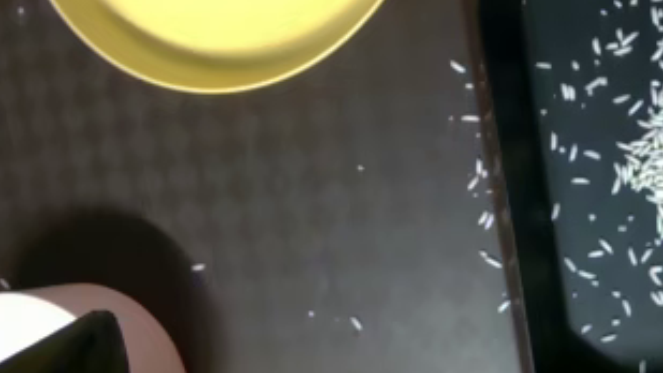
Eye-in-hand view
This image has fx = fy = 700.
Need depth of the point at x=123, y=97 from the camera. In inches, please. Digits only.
13

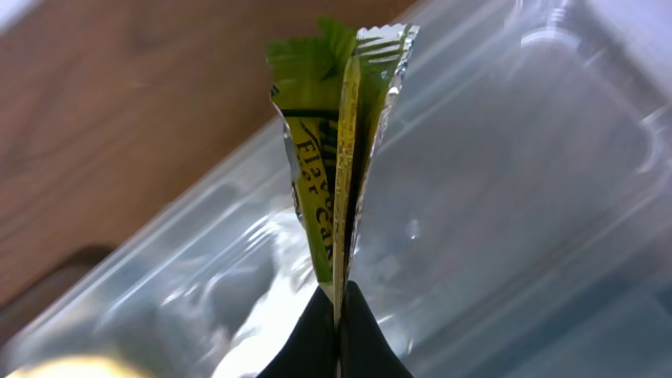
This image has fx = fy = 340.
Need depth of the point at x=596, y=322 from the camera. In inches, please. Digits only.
7

